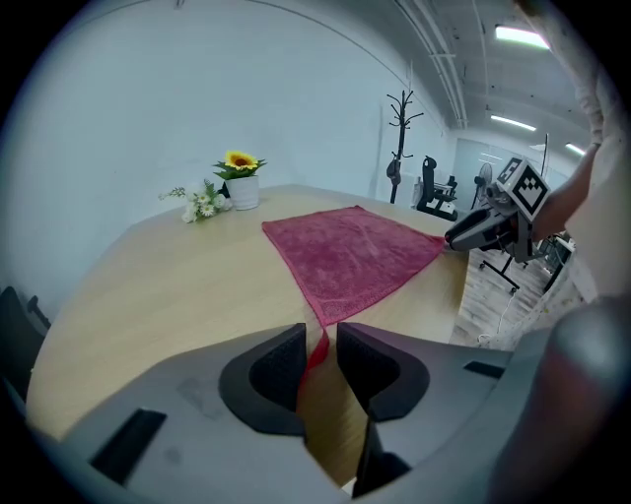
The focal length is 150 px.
> The flower pot at (240, 182) and the point at (258, 139): which is further from the camera? Tell me briefly.
The point at (258, 139) is more distant.
> From the camera, how far is the point at (324, 227) in centimetres? Tell me briefly.
Approximately 29.3 centimeters.
> What is the depth value of the point at (438, 153) in centimetres? Tell me briefly.
244.6 centimeters, roughly.
> how far the point at (438, 153) from the point at (324, 227)
Use centimetres. Tell me briefly.
Looks like 408.6 centimeters.
> Where along the depth axis is the point at (181, 252), counting from the camera in centimetres? Tell me briefly.
Approximately 22.0 centimeters.
> For the point at (401, 210) and the point at (346, 234), which is farther from the camera? Tell me briefly.
Looks like the point at (401, 210).
